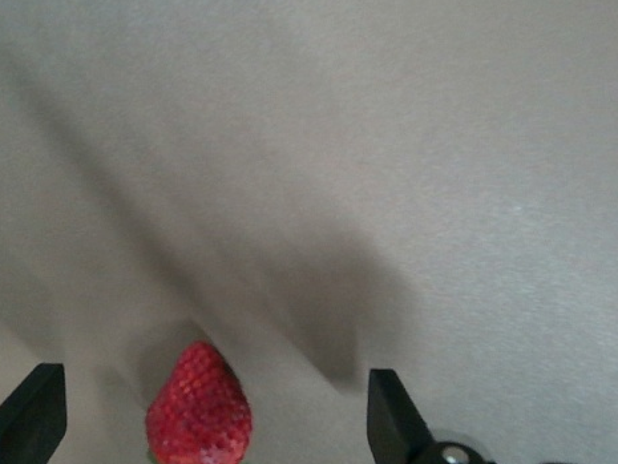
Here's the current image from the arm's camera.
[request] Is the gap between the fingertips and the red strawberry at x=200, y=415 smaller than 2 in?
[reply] yes
